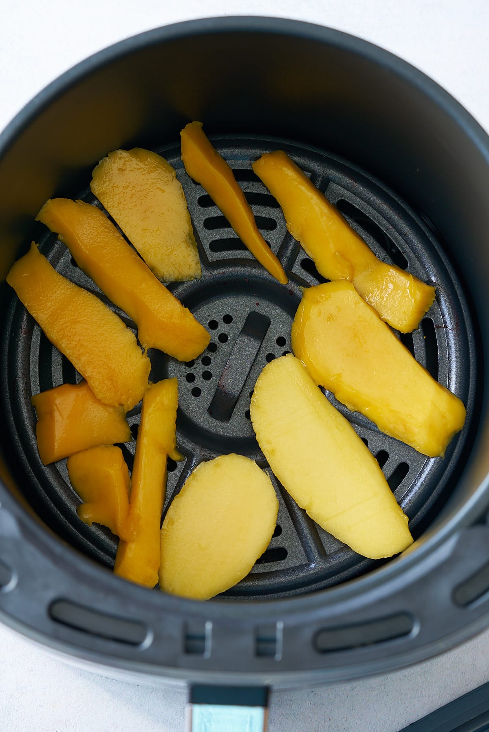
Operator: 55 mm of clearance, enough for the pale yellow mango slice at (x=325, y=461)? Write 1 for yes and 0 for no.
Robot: 1
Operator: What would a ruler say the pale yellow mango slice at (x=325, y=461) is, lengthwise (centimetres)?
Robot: 9 cm
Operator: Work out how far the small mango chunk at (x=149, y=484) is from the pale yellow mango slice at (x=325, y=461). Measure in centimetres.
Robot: 7 cm
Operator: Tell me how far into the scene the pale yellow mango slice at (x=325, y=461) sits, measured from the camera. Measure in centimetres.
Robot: 35 cm
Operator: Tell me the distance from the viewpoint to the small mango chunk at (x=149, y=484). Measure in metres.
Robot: 0.35 m
